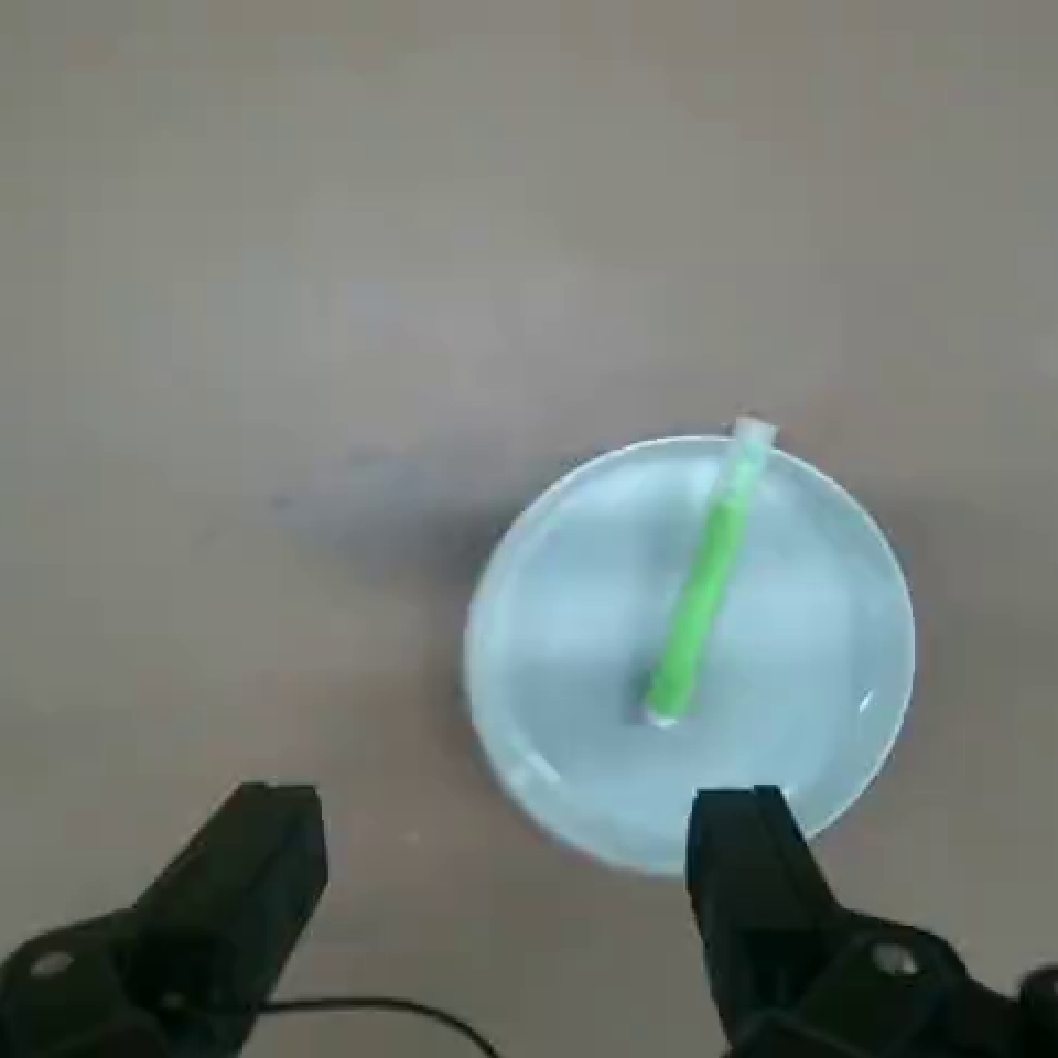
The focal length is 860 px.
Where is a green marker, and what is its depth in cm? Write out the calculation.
Pixel: (675, 682)
Edges: (660, 726), (760, 422)
Size in pixels = √((760 - 660)² + (726 - 422)²) = 320 px
Physical size ≈ 13.3 cm
Depth = focal length × physical size / size in pixels = 860 × 13.3 / 320 = 35.7 cm
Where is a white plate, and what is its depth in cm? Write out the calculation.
Pixel: (807, 671)
Edges: (472, 710), (905, 588)
Size in pixels = √((905 - 472)² + (710 - 588)²) = 450 px
Physical size ≈ 18.7 cm
Depth = focal length × physical size / size in pixels = 860 × 18.7 / 450 = 35.7 cm
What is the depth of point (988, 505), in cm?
36.9
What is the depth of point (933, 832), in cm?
38.2
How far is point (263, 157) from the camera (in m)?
0.342
